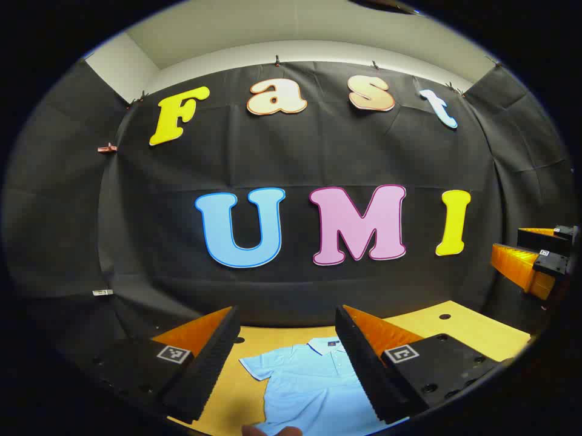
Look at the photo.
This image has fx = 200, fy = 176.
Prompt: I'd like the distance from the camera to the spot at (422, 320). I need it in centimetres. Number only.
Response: 56.0

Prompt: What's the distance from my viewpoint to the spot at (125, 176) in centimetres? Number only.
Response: 62.6

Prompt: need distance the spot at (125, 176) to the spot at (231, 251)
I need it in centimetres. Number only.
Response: 65.0

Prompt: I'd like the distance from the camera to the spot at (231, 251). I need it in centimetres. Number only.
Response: 63.4

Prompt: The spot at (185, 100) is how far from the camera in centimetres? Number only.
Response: 66.3

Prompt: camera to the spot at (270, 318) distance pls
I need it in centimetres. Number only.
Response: 68.0

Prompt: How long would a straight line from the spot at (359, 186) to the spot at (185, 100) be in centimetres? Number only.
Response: 90.2

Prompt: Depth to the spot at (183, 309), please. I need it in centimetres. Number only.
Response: 66.0

